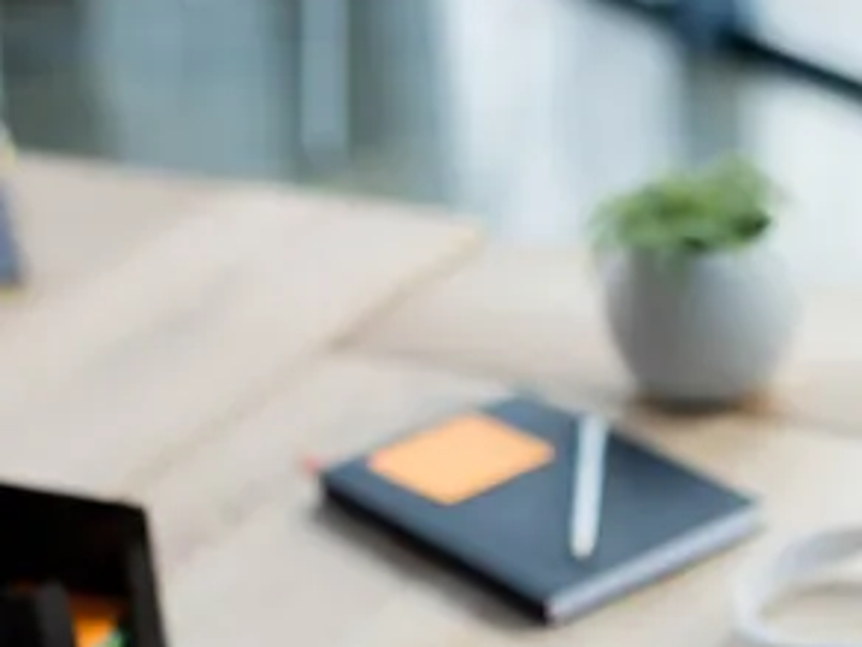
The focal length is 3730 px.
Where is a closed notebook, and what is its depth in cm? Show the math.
Pixel: (532, 500)
Edge pixels: (323, 474), (745, 536)
Apparent span = sqrt((745 - 323)^2 + (536 - 474)^2) = 427 px
Real span ≈ 19.6 cm
Depth = focal length * real span / apparent span = 3730 * 19.6 / 427 = 171.2 cm
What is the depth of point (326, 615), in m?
1.674
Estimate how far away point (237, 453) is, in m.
1.822
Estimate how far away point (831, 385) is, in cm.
183.6
